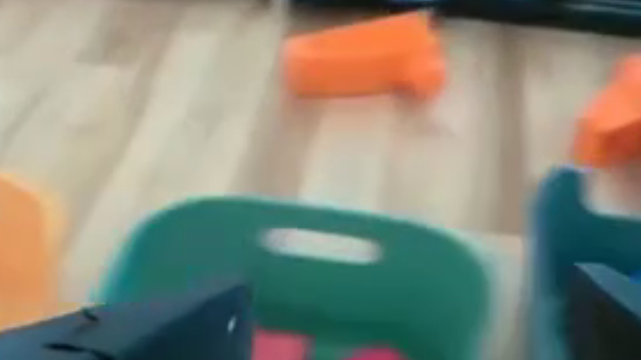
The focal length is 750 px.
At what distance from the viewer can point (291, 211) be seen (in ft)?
1.027

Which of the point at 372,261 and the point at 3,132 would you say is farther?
the point at 3,132

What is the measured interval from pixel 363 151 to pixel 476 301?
0.581 feet

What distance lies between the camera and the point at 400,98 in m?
0.493

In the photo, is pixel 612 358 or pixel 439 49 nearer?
pixel 612 358

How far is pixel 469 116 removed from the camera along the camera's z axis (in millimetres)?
483

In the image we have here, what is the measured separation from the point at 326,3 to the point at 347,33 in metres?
0.071

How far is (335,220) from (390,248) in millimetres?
26

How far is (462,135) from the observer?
469 mm

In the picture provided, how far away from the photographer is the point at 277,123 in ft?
1.554

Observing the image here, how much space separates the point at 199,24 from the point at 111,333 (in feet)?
1.642

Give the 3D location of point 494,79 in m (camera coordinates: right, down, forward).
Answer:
(0.120, -0.069, 0.510)

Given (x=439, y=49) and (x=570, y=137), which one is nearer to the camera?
(x=570, y=137)

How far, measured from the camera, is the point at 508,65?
0.522m

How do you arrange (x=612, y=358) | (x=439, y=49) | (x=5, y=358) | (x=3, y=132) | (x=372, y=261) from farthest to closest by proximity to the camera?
(x=439, y=49), (x=3, y=132), (x=372, y=261), (x=612, y=358), (x=5, y=358)

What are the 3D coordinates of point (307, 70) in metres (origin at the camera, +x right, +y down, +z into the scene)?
(-0.008, -0.071, 0.484)

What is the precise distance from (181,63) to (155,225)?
23.7cm

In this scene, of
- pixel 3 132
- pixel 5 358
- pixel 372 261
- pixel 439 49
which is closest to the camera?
pixel 5 358

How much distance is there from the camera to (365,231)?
30.8 cm

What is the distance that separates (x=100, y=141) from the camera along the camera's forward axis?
0.458 meters

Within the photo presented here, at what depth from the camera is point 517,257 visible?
39.6cm

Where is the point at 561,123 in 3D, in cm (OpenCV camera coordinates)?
(15.6, -3.7, 47.9)

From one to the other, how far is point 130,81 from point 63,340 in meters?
0.451
